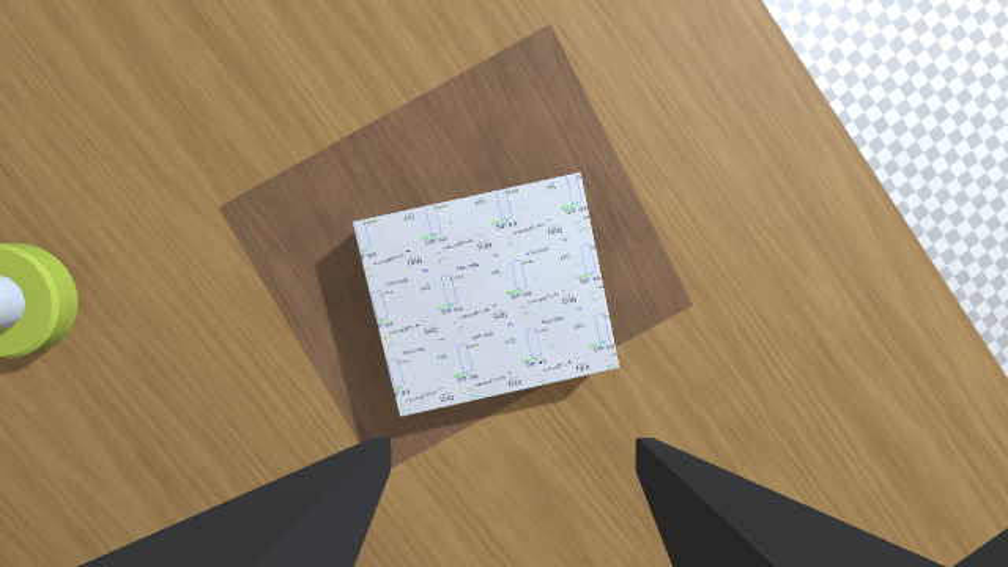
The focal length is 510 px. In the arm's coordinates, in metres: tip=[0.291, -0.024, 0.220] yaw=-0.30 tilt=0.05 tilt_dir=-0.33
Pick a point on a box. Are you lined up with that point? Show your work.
Box: pixel (487, 293)
Where the gripper would land: (495, 306)
Gap right in the image ≈ -0.006 m
Gap up in the image ≈ 0.010 m
Image right, in the arm's axes = (cos(yaw), sin(yaw)) = (cos(-0.30), sin(-0.30)) = (0.955, -0.296)
Image up, in the arm's axes = (-sin(yaw), cos(yaw)) = (0.296, 0.955)
Move = gap right × image right + gap up × image up = -0.006 × (0.955, -0.296) + 0.010 × (0.296, 0.955) = (-0.003, 0.011) m
Goal = tip + move = (0.291, -0.024) + (-0.003, 0.011) = (0.288, -0.013) m
Length of the move = √((-0.003)² + 0.011²) = 0.011 m
Lined up (within 0.02 m)? 0.011 < 0.02, so yes
